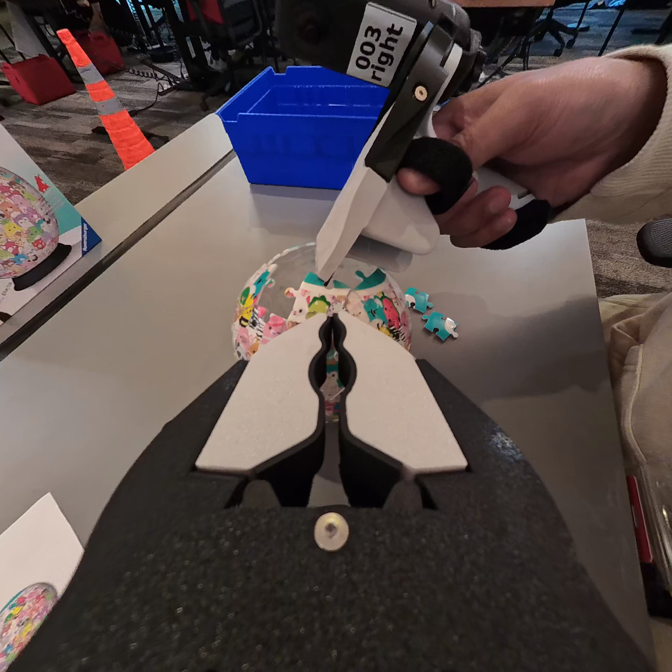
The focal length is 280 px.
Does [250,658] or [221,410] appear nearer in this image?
[250,658]

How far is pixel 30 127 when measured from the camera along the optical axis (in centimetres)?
252.8

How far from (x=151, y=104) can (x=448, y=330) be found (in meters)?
3.706

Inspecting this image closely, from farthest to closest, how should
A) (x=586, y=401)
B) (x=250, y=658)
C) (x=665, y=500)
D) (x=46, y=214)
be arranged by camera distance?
(x=46, y=214)
(x=586, y=401)
(x=665, y=500)
(x=250, y=658)

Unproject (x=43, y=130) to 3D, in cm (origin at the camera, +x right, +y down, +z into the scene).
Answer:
(-256.9, -180.7, 247.7)

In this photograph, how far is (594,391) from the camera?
24.7 centimetres

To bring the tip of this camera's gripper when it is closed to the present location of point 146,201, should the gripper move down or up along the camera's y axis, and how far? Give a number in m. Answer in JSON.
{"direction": "up", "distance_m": 0.213}

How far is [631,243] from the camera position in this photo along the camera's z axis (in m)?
1.305

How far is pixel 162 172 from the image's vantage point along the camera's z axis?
0.521m

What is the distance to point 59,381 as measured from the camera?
0.929 feet

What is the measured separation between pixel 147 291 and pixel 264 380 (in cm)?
34.4

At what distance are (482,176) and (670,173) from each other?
10.7cm

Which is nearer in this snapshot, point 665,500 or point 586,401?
point 665,500

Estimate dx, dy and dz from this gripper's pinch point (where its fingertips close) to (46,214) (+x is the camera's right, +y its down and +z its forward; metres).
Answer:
(-0.353, -0.139, 0.202)

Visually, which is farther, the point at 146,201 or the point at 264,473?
the point at 146,201

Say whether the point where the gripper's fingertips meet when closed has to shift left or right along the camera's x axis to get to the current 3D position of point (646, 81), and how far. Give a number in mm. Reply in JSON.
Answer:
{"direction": "right", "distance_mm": 168}

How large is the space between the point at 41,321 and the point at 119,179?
1.079ft

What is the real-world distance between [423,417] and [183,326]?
1.019 feet

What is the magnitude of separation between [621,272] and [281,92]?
150.7cm

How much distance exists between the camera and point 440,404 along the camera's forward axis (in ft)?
0.258

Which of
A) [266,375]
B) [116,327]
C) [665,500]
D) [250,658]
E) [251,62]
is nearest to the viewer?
[250,658]

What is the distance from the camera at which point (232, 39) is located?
2.081 meters

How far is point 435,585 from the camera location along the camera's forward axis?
0.043 metres

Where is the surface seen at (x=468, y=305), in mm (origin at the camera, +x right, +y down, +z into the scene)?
(145, -33, 308)

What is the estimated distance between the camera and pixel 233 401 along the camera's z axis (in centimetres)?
7.9

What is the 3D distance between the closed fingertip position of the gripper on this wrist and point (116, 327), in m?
0.304

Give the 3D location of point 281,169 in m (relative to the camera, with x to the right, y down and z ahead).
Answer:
(-0.085, -0.260, 0.441)
